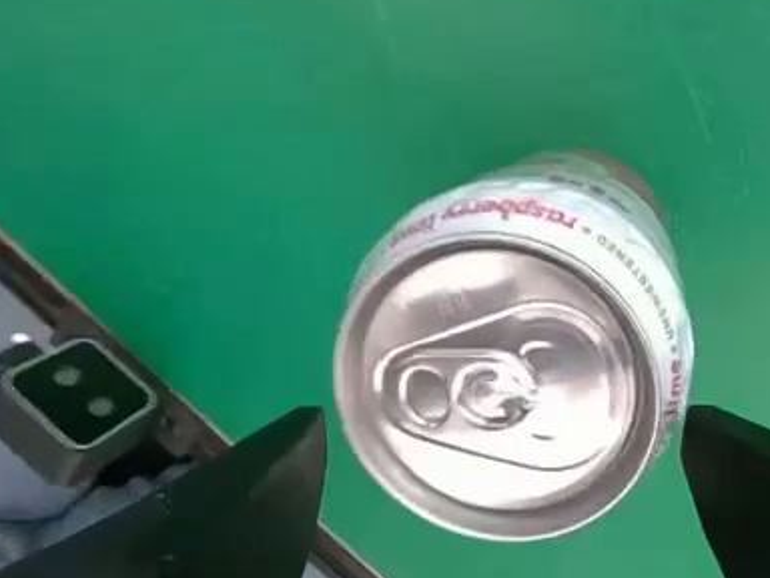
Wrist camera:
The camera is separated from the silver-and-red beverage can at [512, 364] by 11 cm.
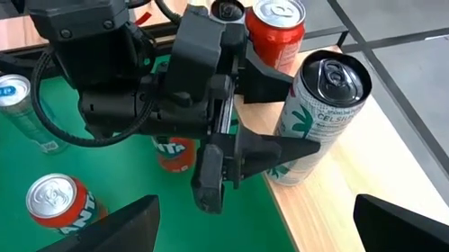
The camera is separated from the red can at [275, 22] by 29 cm.
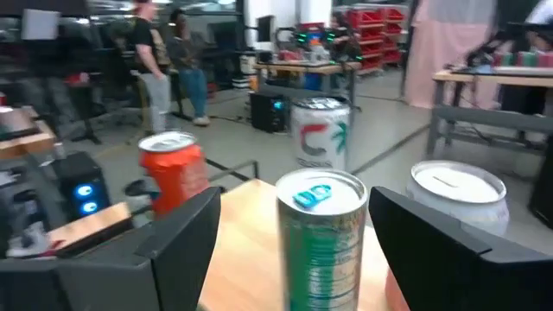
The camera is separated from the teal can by 15 cm.
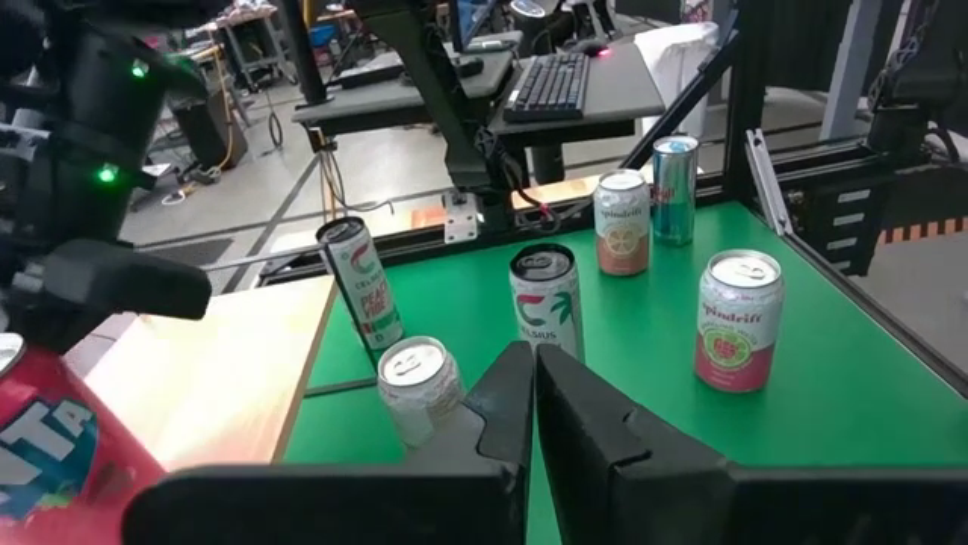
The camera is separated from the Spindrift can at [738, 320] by 40 cm.
